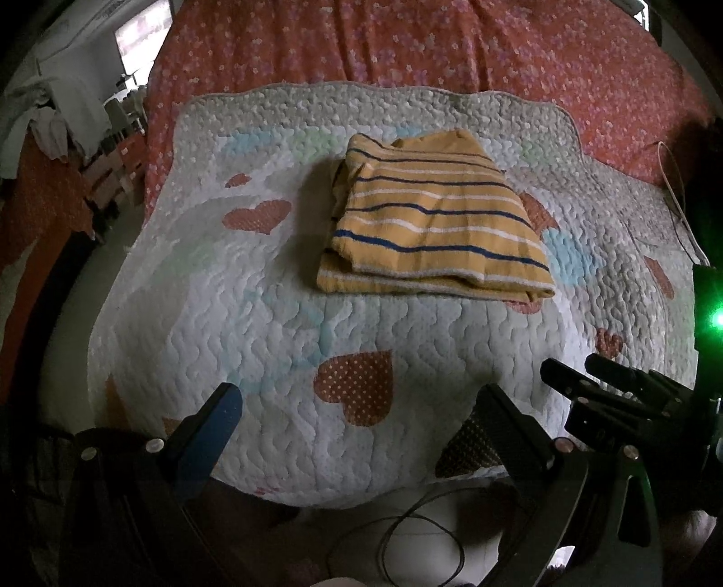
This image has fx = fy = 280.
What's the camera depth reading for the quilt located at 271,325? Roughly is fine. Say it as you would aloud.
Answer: twenty-two centimetres
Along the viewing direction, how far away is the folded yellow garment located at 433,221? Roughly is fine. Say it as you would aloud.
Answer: twenty-one centimetres
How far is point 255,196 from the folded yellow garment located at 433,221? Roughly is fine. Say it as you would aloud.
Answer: twenty-seven centimetres
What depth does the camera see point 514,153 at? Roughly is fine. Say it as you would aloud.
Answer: thirty-nine centimetres
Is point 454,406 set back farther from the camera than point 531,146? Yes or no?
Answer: no
